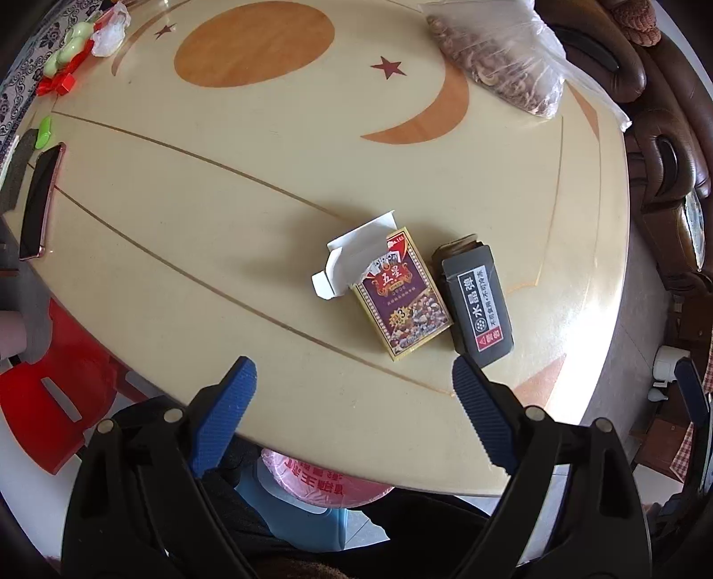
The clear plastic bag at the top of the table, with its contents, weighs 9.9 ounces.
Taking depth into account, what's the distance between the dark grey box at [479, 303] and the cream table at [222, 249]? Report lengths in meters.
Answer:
About 0.220 m, straight-line.
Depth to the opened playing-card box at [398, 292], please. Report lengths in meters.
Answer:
0.207 m, roughly.
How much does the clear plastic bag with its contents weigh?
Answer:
It weighs 9.9 ounces.
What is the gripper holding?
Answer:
The gripper isn't holding anything; its jaws are open and empty.
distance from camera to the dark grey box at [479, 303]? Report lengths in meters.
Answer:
Approximately 0.211 m.
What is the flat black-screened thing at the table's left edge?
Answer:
It looks like a smartphone.
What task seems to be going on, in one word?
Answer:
Unpacking
